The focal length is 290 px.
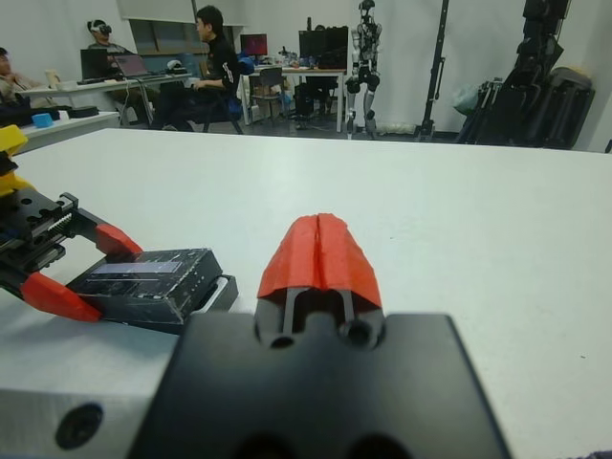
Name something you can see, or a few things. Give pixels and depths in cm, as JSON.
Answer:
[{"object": "lid", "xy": [143, 278], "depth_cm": 20.4}]

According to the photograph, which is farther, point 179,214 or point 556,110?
point 556,110

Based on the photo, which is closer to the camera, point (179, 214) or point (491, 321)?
point (491, 321)

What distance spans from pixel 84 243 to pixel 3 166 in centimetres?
14.7

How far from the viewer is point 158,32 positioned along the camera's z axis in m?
3.399

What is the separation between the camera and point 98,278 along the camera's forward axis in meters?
0.219

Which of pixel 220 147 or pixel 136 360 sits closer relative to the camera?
pixel 136 360

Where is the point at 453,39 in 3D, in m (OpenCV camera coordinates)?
(1.345, -2.024, 2.745)

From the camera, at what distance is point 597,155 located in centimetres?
52.0

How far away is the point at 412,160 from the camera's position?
51.9 centimetres

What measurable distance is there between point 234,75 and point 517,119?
2.169 metres

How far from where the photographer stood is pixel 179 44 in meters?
3.631

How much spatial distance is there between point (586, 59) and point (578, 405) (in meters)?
3.625

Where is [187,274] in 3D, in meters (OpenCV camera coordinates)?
(-0.088, 0.019, 0.198)

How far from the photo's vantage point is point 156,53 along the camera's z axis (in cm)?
343.7

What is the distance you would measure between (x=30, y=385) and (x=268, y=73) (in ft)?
11.574

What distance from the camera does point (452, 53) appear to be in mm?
2802

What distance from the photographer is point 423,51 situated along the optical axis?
2.858 m
